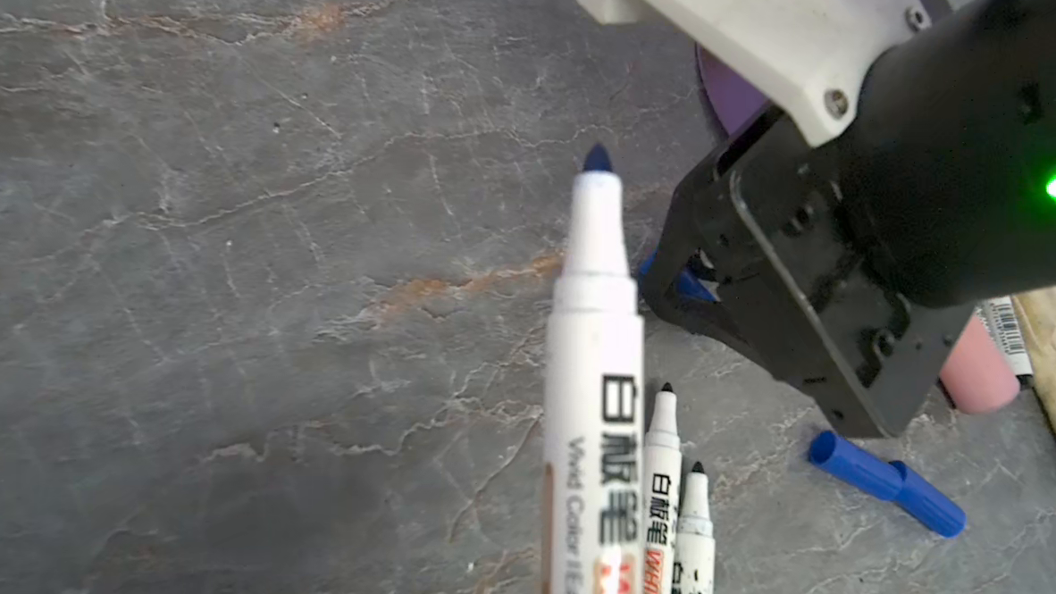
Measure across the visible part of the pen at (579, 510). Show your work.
Actual size ~ 1.2 cm
Edge pixels: (543, 510), (641, 511)
Size in pixels = sqrt((641 - 543)**2 + (511 - 510)**2) = 98 px
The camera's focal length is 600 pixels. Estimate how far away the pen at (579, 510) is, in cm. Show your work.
Depth = focal length * actual size / size in pixels = 600 * 1.2 / 98 = 7.3 cm
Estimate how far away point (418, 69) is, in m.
0.219
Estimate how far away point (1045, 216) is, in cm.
10.4
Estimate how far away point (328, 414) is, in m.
0.171
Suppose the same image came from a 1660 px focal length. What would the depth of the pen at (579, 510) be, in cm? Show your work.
Depth = focal length * actual size / size in pixels = 1660 * 1.2 / 98 = 20.3 cm
